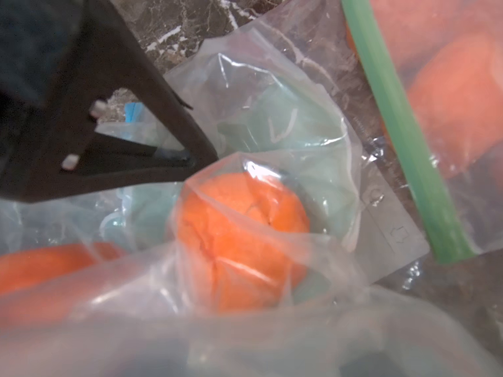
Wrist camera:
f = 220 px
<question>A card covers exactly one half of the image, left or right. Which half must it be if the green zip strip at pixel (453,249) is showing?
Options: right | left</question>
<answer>left</answer>
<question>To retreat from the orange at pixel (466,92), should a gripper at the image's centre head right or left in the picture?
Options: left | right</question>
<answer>left</answer>
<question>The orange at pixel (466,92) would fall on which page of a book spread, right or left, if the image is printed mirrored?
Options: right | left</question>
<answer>left</answer>
